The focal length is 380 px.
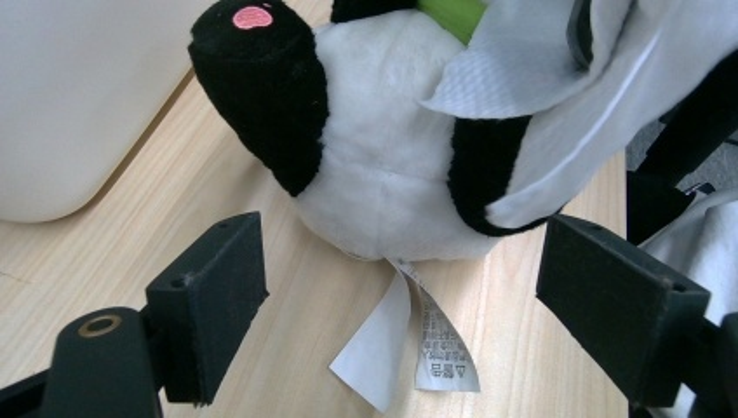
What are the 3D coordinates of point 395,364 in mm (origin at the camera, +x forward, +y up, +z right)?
(192, -80, 15)

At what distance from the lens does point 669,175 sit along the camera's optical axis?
1.663ft

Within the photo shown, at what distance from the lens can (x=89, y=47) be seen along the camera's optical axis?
0.180 m

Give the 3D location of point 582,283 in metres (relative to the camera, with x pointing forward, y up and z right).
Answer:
(0.076, -0.015, 0.044)

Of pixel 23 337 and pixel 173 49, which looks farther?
pixel 173 49

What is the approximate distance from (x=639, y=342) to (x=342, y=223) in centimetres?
12.4

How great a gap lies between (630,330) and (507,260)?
16.4 cm

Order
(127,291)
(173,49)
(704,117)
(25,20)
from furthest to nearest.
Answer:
(704,117), (173,49), (127,291), (25,20)

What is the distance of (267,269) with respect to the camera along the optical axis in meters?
0.211

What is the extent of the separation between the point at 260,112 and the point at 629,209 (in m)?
0.398

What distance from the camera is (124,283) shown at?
0.664 ft

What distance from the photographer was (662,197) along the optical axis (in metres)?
0.393

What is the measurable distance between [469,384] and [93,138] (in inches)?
9.28

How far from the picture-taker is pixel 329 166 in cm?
15.9

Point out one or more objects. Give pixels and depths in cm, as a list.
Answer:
- panda [383,166]: 14.9 cm
- wipe [542,96]: 10.1 cm

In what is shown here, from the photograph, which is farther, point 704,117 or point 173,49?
point 704,117

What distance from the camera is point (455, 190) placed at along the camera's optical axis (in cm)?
13.8

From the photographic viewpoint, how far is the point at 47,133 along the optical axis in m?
0.174
